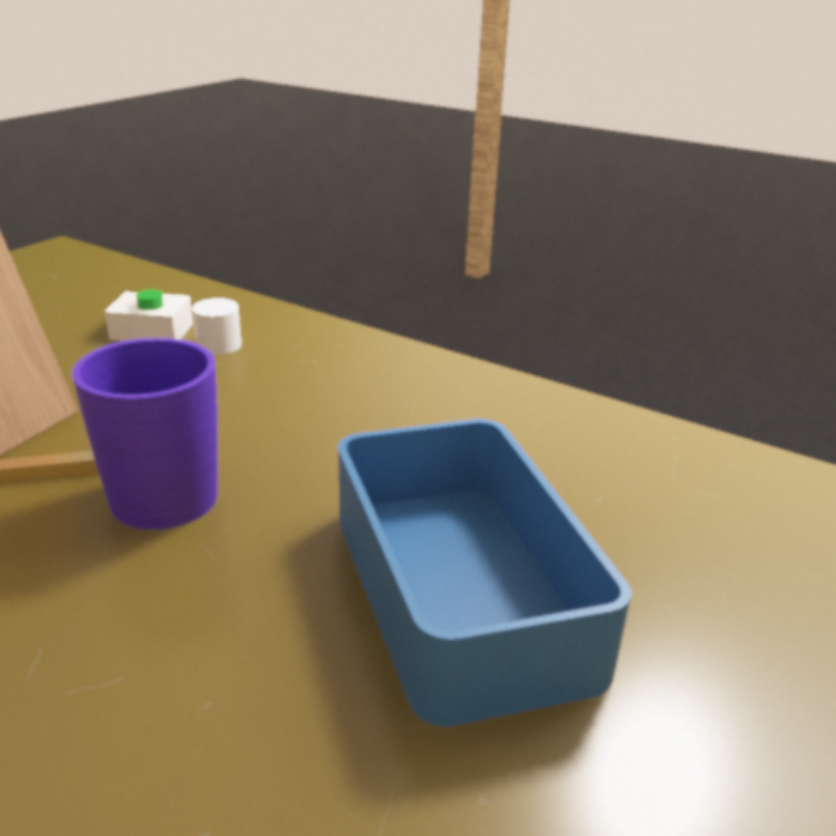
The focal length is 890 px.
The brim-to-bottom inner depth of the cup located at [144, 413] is 0.104 meters.
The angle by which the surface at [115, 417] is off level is 88 degrees.
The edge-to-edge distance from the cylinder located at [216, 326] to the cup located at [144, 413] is 0.210 meters.
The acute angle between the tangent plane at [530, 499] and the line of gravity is 0 degrees.
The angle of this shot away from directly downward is 61 degrees.
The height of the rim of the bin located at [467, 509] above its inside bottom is 0.058 meters.
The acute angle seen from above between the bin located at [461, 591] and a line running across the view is 73 degrees.
